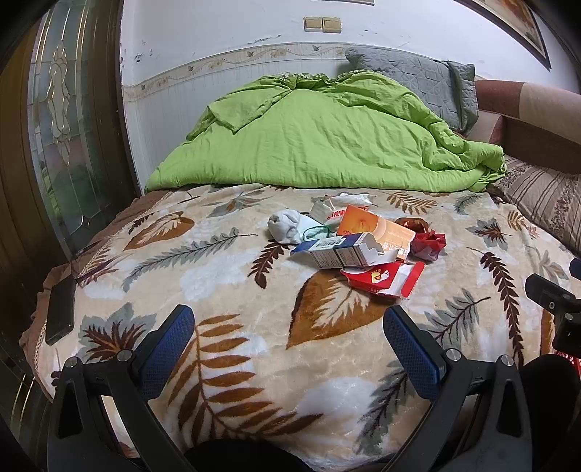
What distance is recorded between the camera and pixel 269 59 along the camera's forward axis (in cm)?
75.9

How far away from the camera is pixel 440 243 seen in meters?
0.277

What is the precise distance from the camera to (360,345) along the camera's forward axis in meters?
0.192

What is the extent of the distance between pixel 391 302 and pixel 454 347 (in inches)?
3.74

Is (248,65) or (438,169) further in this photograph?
(248,65)

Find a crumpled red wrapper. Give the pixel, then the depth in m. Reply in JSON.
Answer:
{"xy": [430, 243], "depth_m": 0.278}

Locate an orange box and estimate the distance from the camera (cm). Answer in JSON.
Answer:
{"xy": [378, 229], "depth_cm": 28.3}

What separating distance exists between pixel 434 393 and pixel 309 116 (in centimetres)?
76.1

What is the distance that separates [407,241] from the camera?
268 millimetres

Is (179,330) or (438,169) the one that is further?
(438,169)

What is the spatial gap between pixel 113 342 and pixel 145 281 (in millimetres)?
116

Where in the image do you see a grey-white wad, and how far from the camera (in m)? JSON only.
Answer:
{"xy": [287, 227], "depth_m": 0.347}

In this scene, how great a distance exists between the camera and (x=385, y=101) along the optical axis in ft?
2.193

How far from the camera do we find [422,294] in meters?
0.238

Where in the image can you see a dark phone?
[60,312]

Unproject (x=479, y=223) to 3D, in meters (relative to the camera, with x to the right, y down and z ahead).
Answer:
(0.455, -0.043, 0.389)

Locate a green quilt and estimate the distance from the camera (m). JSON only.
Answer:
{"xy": [320, 145], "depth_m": 0.628}

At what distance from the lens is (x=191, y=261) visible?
332mm

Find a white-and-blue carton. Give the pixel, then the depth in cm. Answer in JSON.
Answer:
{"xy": [340, 252], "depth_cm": 26.3}

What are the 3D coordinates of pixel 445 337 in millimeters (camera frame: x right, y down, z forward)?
(166, 102, 179)

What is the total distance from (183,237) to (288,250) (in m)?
0.215

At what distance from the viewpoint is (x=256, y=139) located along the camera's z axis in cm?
62.3
